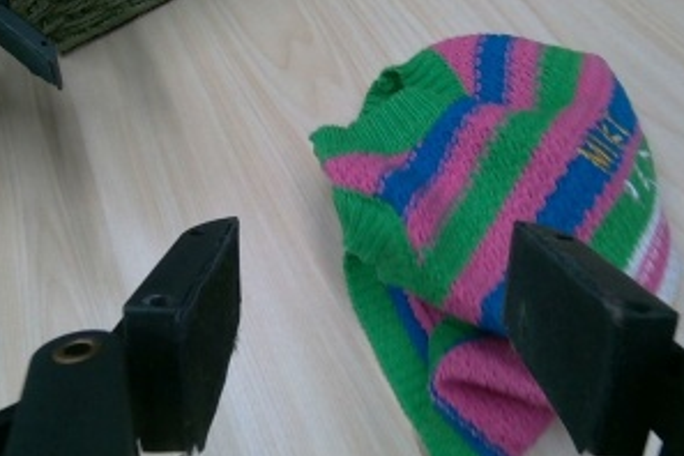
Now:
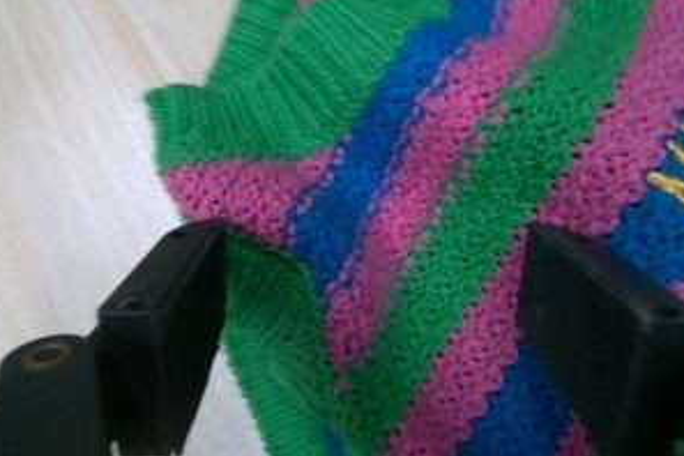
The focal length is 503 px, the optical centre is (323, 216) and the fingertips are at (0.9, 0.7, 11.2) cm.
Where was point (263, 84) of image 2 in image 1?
[373, 123]
